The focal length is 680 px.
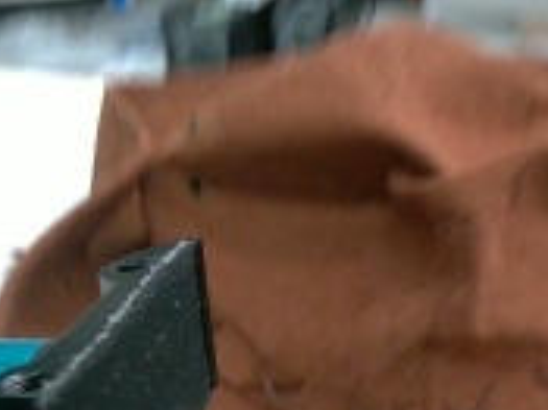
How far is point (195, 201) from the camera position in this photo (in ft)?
0.910

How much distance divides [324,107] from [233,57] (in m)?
1.477

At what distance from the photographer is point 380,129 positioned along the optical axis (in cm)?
22.5

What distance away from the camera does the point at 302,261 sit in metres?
0.253

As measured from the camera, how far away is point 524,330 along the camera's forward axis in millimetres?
209

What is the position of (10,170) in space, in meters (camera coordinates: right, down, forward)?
(-0.150, -0.019, 0.437)

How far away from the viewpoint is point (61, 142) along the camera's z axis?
464mm

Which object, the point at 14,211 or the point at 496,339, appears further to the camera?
the point at 14,211

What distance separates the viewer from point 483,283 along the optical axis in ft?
0.668

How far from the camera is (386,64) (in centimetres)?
26.3

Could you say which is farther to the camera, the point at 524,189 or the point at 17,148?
the point at 17,148

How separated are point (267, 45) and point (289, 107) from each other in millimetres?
1603

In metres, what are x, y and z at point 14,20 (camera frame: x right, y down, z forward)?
(-0.965, -0.700, 2.895)

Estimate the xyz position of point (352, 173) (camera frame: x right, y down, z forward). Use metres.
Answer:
(0.028, -0.011, 0.244)

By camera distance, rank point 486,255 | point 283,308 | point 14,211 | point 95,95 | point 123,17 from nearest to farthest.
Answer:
point 486,255
point 283,308
point 14,211
point 95,95
point 123,17

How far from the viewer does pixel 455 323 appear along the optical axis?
204 mm

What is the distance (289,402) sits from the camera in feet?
0.759

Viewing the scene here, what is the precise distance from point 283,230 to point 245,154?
0.102 feet

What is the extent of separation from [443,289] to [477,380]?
0.114ft

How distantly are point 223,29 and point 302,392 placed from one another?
1.474 m

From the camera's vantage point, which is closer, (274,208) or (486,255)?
(486,255)

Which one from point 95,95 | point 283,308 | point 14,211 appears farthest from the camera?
point 95,95

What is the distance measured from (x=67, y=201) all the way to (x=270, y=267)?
0.180m
